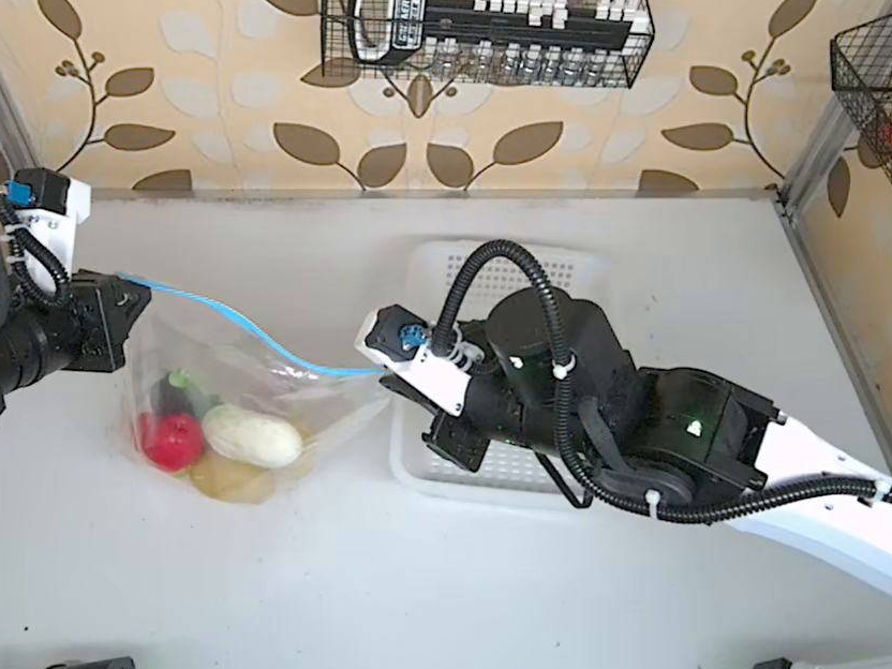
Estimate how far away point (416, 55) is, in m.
0.882
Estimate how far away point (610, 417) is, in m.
0.481
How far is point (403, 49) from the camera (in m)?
0.885
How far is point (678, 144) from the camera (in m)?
1.188
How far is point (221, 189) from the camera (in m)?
1.257
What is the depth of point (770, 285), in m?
1.116
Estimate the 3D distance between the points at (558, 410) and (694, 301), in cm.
72.0
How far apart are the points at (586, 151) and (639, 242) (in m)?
0.172
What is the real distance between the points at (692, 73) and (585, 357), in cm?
77.6
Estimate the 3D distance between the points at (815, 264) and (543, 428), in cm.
91.9
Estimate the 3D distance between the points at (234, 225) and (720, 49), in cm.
73.8
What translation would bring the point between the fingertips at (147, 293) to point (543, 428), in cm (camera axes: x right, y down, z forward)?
29.2, 8.0, -16.7
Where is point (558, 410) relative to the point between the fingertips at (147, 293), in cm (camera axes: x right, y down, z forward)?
29.7, 6.6, -18.5
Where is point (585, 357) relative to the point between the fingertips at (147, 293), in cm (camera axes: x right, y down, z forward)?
31.1, 3.3, -19.3
